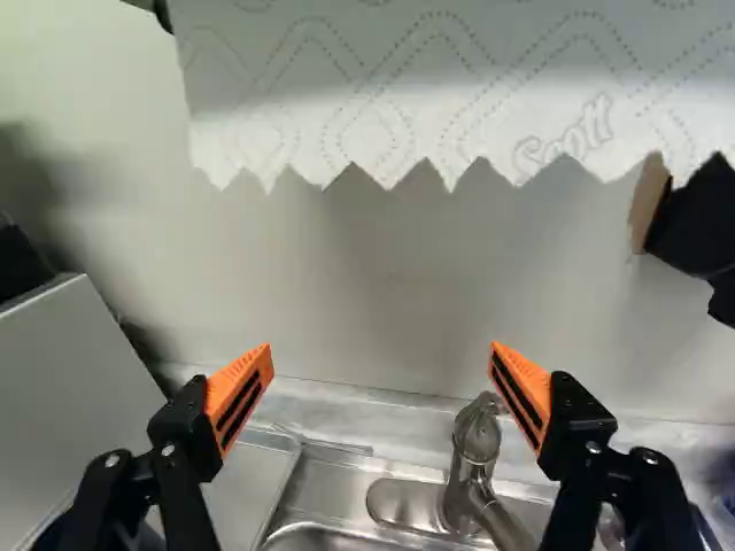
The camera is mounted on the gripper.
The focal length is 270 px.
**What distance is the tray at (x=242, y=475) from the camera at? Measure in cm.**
42.8cm

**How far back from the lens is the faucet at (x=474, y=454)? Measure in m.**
0.276m

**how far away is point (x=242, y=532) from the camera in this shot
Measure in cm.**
36.1cm

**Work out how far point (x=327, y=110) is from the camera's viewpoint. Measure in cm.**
9.5cm

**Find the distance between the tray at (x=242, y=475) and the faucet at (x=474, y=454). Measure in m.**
0.368m

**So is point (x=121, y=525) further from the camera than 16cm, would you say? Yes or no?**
no

